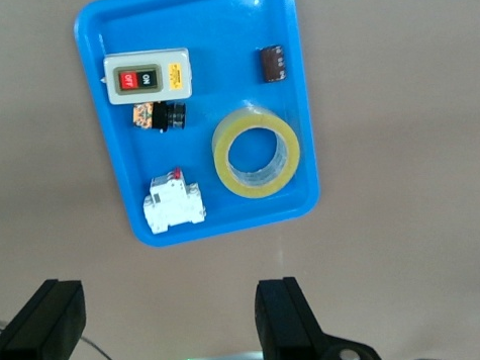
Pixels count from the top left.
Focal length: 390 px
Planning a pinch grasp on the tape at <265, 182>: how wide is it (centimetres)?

approximately 10.7 centimeters

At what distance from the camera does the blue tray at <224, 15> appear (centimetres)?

approximately 48.6 centimeters

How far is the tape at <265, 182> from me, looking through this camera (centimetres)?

approximately 51.6 centimeters

